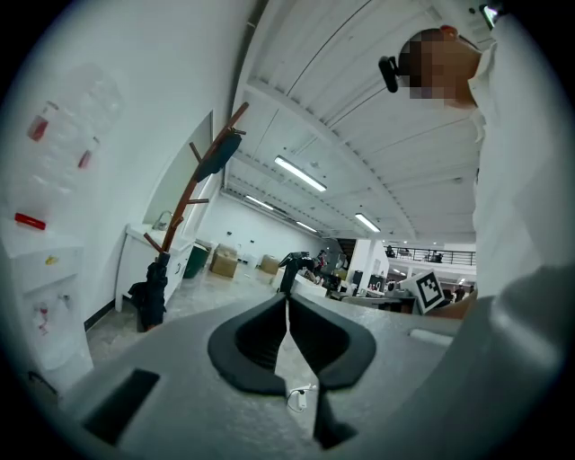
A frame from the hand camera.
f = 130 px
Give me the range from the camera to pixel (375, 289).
404 centimetres

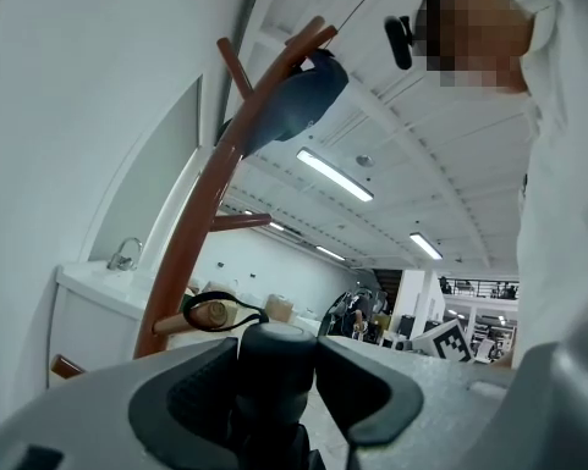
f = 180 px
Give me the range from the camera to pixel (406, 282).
495 centimetres

